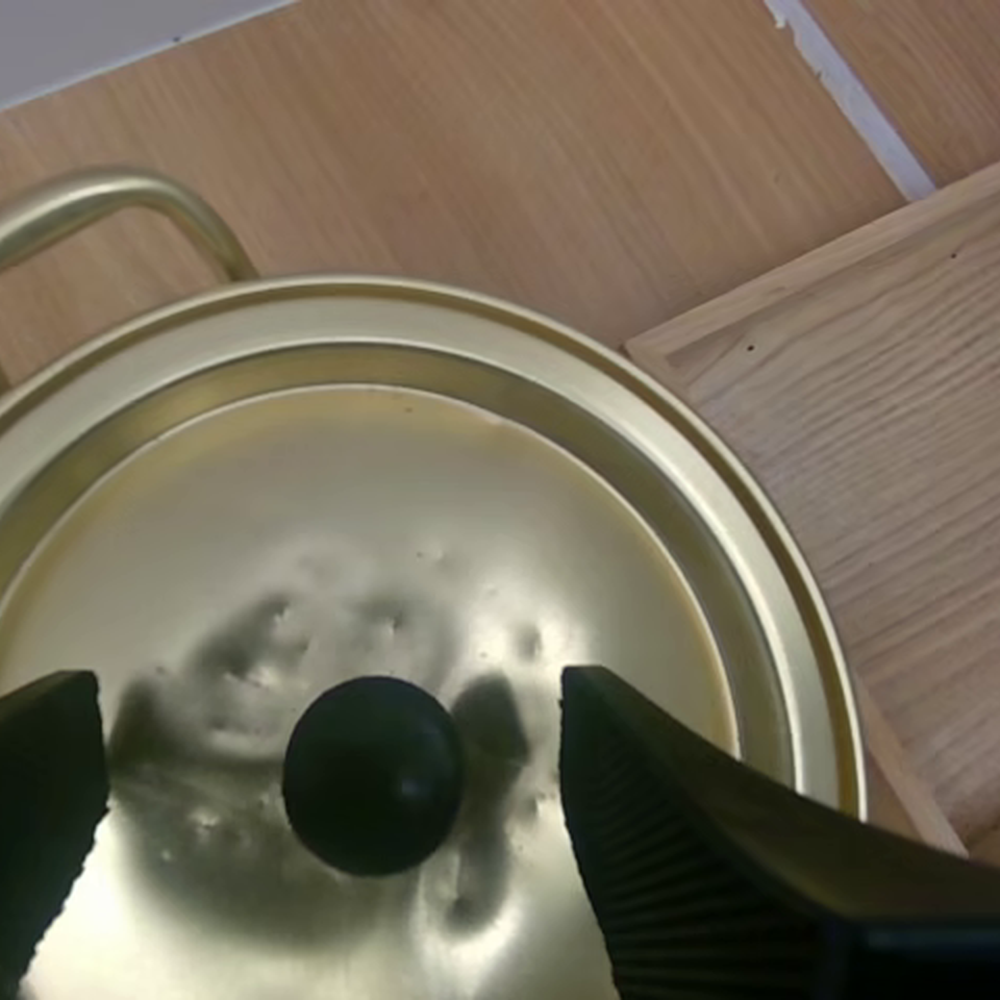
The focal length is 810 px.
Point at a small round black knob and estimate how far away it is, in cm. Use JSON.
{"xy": [373, 773], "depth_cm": 10.5}
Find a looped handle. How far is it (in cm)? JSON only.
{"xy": [63, 209], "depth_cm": 13.0}
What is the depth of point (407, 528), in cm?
14.2
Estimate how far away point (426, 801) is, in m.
0.106
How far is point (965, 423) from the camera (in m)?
0.230
